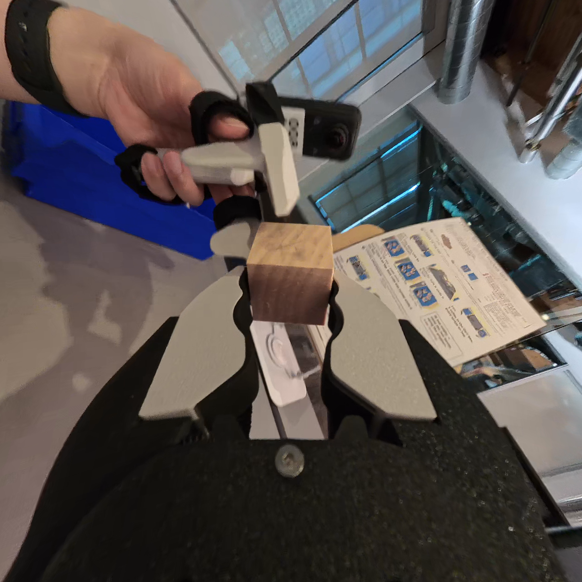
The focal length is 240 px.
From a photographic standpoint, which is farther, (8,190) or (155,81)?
(8,190)

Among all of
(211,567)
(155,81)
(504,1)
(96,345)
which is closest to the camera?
(211,567)

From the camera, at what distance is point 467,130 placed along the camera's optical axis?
103.59 inches

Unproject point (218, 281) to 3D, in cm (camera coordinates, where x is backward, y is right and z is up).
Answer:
(-11.1, -3.3, 0.4)

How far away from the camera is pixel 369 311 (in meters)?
0.096

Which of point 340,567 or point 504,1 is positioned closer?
point 340,567

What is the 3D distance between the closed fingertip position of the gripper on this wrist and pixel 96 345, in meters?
0.244

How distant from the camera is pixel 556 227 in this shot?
2.143 metres

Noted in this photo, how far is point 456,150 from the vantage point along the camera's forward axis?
104.00 inches

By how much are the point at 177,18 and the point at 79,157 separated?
2.716m

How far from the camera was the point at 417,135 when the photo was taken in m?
4.033

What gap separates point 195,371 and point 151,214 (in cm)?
34.5

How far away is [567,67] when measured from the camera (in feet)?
5.916

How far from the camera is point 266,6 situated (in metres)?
2.094

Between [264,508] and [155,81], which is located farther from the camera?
[155,81]

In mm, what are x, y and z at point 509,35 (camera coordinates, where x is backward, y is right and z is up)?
(-2532, 2267, 2645)

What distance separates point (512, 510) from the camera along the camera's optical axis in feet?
0.151

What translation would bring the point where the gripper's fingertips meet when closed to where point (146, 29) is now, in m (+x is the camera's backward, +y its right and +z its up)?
(-1.773, -1.133, 2.044)

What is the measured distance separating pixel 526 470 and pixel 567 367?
130.49 inches

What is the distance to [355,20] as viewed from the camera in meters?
2.413

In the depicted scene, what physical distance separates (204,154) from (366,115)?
373.2 cm

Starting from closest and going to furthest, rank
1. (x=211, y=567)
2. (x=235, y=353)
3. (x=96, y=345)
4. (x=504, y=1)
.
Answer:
(x=211, y=567) → (x=235, y=353) → (x=96, y=345) → (x=504, y=1)

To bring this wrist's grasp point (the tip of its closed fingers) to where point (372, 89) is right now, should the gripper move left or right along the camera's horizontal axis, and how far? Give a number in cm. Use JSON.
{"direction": "right", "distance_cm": 100.4}

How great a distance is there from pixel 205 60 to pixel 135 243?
2782 mm

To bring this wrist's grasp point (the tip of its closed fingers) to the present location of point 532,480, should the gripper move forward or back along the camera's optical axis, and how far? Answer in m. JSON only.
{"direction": "forward", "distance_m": 0.580}

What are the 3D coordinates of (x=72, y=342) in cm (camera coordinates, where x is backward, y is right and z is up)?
(-24.2, -21.6, -5.1)

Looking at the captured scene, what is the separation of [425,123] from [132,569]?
3.860m
